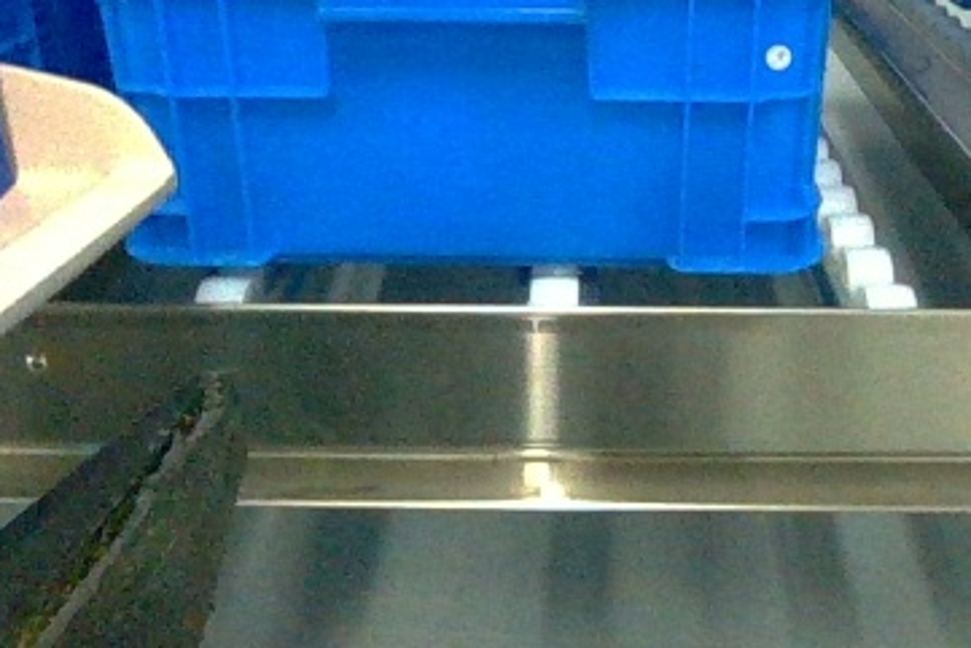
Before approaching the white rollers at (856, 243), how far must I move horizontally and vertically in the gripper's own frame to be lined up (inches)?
right: 4.4, down: 8.3
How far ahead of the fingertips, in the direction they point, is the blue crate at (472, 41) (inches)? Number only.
12.9
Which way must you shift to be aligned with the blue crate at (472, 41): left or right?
left
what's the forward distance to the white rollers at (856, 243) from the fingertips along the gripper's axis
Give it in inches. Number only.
13.4
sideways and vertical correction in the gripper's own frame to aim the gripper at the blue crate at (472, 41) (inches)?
left: 2.4, down: 4.1
